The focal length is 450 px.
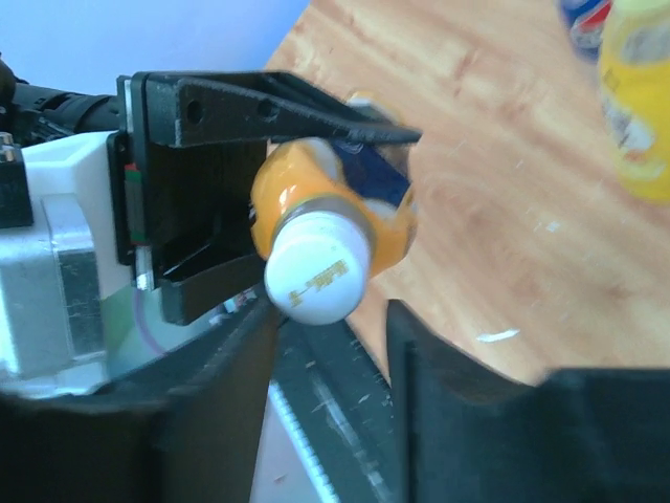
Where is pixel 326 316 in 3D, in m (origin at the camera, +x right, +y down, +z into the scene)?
(-0.002, 0.019, 0.133)

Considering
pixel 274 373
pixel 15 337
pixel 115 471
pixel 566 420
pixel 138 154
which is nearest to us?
pixel 566 420

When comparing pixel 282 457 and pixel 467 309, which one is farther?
pixel 282 457

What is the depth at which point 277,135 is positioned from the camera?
179 mm

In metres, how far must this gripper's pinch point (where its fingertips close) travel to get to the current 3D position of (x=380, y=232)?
0.03

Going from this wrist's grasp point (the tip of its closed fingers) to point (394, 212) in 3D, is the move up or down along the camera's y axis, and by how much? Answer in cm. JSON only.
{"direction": "up", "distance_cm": 3.3}

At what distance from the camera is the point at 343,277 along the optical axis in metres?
0.13

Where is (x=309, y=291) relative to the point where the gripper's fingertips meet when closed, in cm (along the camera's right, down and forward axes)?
(-0.6, -0.6, -2.0)

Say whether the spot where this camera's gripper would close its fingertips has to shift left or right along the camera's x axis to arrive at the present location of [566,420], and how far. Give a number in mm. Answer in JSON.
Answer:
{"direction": "right", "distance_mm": 19}

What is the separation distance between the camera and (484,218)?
427mm

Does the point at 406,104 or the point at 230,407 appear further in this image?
the point at 406,104

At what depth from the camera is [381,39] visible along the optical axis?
569mm

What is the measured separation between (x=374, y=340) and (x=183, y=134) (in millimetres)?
360

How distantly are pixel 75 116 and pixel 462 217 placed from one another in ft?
1.12

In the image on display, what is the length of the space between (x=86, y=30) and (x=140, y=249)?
57.1 centimetres

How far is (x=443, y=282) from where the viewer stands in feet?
1.44

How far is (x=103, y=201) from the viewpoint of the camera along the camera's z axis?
15.7cm

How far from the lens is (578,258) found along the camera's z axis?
1.204ft

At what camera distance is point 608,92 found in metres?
0.25

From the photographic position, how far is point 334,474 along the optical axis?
18.13 inches

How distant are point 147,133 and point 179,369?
0.316ft

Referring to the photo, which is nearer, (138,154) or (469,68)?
(138,154)

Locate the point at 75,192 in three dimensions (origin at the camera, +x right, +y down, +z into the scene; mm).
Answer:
(-79, -18, 138)

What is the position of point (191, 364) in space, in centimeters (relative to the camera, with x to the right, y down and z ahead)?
(-2.8, 2.2, 8.8)

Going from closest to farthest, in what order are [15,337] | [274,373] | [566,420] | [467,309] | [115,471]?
[566,420] < [115,471] < [15,337] < [467,309] < [274,373]

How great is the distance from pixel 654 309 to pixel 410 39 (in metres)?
0.40

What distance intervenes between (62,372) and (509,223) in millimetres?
373
